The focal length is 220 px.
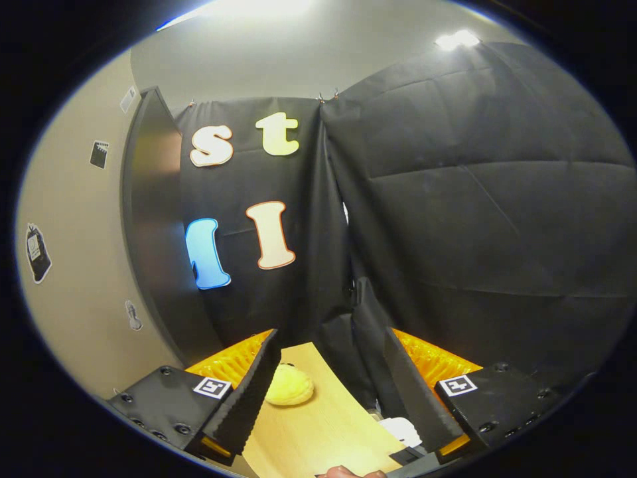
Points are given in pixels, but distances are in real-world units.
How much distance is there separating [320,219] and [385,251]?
323 millimetres

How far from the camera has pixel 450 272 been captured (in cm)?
49.8

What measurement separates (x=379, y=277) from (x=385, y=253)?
109 mm

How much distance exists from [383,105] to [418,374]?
816 mm

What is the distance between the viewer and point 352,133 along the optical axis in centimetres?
72.5

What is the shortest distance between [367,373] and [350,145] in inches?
44.92

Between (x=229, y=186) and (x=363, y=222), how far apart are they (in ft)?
1.775

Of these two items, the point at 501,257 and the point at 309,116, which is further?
the point at 309,116

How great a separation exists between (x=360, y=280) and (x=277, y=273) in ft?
1.114

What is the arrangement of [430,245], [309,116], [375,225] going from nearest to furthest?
[430,245], [375,225], [309,116]

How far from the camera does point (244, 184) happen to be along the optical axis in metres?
0.791

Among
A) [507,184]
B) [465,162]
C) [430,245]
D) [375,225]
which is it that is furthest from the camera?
[375,225]

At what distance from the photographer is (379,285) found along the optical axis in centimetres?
73.7

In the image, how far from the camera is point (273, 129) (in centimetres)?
82.7

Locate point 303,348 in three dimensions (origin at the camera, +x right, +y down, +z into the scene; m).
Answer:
(-0.070, 0.517, 0.784)

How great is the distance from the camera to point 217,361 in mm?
92

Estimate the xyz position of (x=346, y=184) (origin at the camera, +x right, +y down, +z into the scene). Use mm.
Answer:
(107, -240, 792)

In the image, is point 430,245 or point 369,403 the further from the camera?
point 369,403

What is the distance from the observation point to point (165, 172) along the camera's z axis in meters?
0.349

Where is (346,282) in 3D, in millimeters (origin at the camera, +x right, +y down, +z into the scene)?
(113, 204, 858)

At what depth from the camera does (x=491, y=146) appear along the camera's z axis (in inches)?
13.61

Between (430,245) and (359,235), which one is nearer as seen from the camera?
(430,245)

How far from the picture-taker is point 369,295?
2.584 ft
